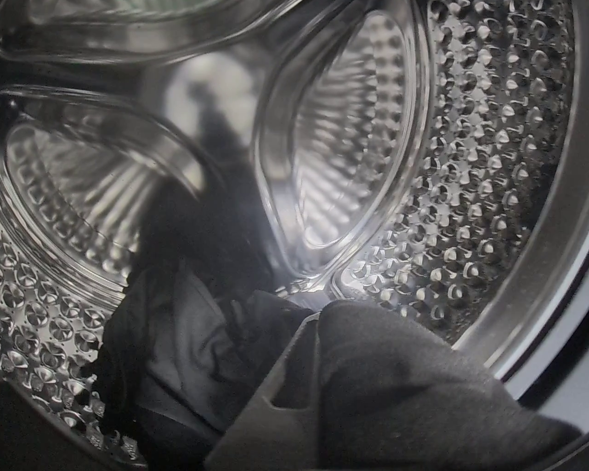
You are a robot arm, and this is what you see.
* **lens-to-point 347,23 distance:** 169 mm
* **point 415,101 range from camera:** 234 mm
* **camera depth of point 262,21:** 145 mm
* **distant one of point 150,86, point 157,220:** point 157,220
